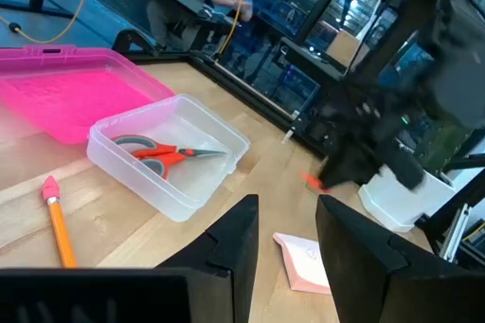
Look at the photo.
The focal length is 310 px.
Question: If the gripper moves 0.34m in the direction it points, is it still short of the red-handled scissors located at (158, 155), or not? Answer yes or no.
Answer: No.

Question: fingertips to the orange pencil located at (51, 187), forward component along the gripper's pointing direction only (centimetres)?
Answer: 14.5

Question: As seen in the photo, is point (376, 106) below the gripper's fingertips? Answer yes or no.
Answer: No.

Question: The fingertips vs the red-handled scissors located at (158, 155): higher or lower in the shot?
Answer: Lower.

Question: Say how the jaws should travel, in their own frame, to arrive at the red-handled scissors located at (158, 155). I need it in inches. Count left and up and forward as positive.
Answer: [5.3, -2.7, 10.0]

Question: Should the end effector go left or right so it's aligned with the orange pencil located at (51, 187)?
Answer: left

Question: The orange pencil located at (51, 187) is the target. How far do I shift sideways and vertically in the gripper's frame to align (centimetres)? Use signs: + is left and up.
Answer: [19.3, -5.9]

